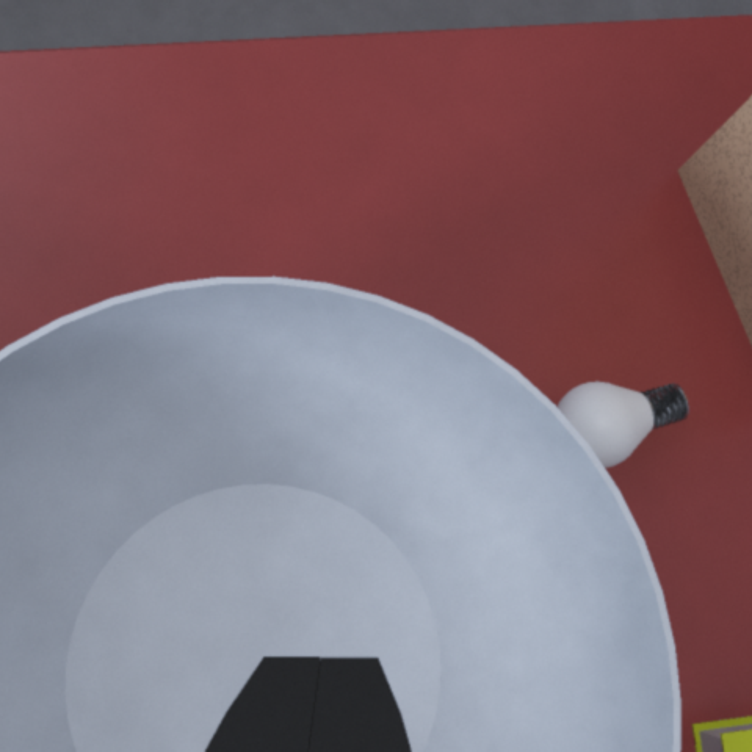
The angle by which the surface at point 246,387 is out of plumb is 31 deg.
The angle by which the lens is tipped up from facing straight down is 14 deg.
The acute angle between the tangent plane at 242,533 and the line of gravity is 90 deg.
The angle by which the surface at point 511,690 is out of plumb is 40 deg.
